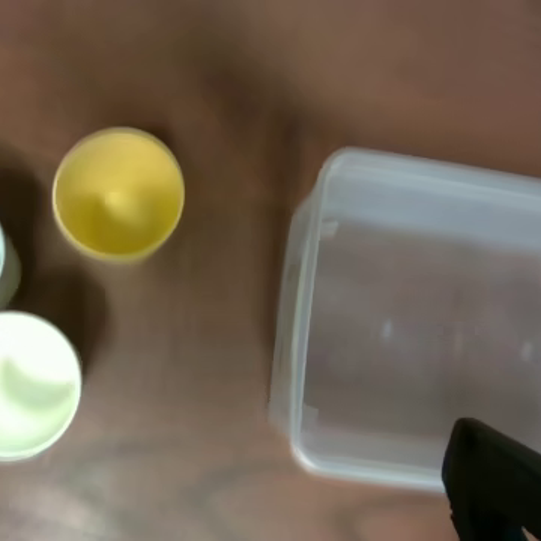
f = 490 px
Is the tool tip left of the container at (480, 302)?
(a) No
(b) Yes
(b)
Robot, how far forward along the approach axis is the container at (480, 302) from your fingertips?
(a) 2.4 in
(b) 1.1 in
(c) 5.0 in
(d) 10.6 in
(d)
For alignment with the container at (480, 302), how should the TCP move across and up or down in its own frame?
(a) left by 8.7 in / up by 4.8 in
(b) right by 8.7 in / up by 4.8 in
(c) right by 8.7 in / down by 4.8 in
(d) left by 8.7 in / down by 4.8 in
(c)
